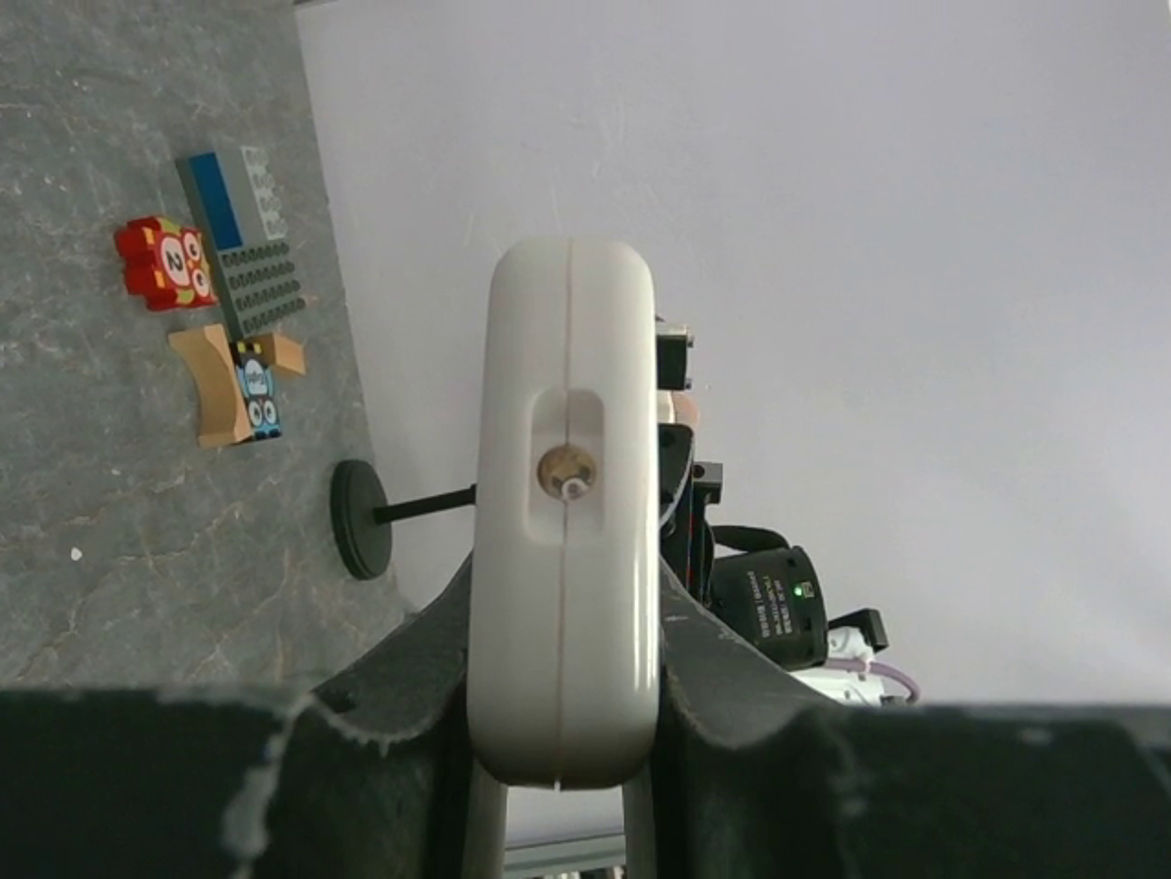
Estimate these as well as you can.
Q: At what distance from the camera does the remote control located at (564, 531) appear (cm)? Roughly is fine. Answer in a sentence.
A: The remote control located at (564, 531) sits 7 centimeters from the camera.
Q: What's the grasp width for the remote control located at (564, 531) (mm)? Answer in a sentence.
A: The remote control located at (564, 531) is roughly 16 millimeters across.
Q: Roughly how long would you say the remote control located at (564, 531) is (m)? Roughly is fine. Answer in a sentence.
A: Based on the photo, the length of the remote control located at (564, 531) is estimated at 0.05 meters.
